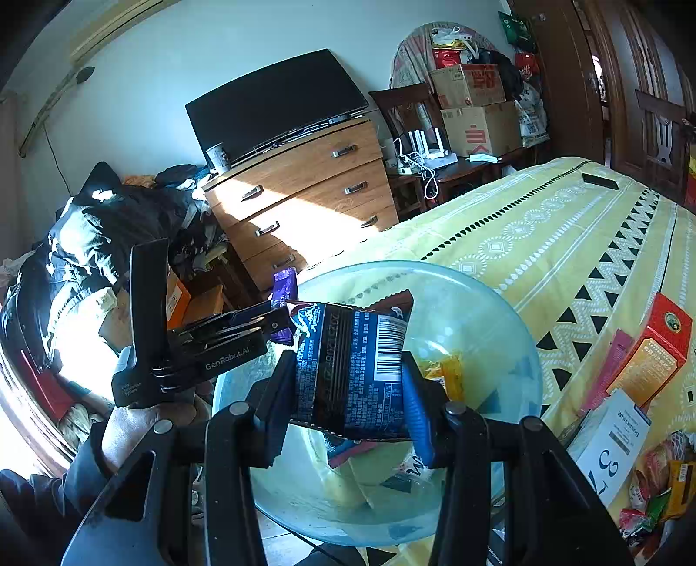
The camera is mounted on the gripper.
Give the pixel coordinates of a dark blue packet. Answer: (348,370)
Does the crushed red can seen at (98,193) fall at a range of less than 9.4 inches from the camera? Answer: I can't find the crushed red can in this picture.
